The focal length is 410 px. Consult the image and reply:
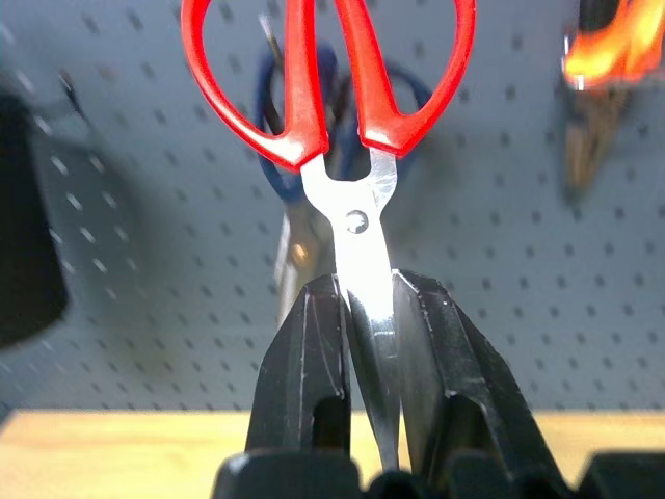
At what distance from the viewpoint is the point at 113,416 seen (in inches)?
14.19

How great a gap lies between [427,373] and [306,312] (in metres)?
0.03

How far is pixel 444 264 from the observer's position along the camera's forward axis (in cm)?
26.3

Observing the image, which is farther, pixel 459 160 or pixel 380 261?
pixel 459 160

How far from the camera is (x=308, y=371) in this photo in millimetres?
66

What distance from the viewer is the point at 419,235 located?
0.25 m

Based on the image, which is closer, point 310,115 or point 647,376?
point 310,115

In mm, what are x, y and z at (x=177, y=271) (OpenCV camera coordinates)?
(-107, 14, 283)

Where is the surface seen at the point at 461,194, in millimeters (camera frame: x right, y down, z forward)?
(75, -33, 239)

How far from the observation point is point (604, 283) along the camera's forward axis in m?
0.26

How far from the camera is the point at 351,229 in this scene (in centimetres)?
10.6

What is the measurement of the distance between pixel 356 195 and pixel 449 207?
15.1cm

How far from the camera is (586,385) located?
0.31 m

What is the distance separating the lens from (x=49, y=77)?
0.22 m

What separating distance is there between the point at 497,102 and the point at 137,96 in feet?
0.64

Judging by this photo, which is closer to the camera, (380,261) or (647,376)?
(380,261)

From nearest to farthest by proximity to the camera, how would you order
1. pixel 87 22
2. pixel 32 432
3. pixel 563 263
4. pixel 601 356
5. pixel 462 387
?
pixel 462 387 < pixel 87 22 < pixel 563 263 < pixel 601 356 < pixel 32 432

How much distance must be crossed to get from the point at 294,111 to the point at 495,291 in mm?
208

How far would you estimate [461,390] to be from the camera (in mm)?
65

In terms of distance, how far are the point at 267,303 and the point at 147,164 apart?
4.68 inches

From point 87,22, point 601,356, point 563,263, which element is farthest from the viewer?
point 601,356

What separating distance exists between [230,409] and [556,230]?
28.7 cm

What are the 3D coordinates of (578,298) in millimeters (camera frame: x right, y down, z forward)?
(163, 31, 270)
